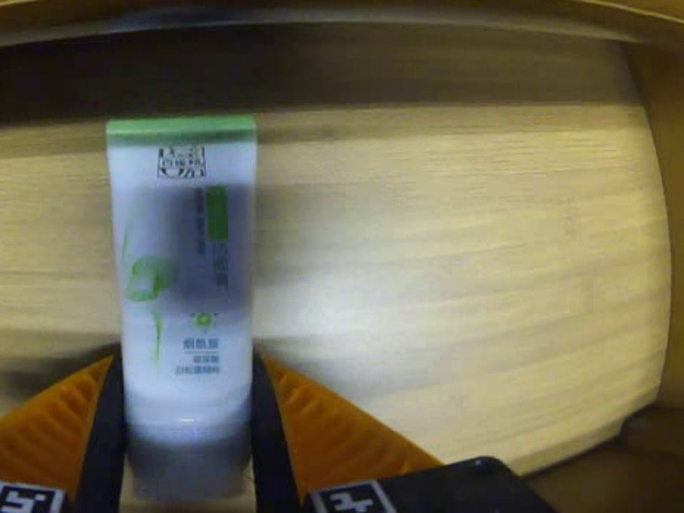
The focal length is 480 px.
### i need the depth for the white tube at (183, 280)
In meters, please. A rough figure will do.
0.11 meters

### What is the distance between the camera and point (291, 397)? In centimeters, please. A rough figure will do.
13 centimeters

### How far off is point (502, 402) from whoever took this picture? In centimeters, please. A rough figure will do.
19 centimeters

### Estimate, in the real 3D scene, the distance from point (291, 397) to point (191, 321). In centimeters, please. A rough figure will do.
4 centimeters

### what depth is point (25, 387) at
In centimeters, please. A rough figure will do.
14 centimeters

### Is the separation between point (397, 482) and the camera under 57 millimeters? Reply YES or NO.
NO

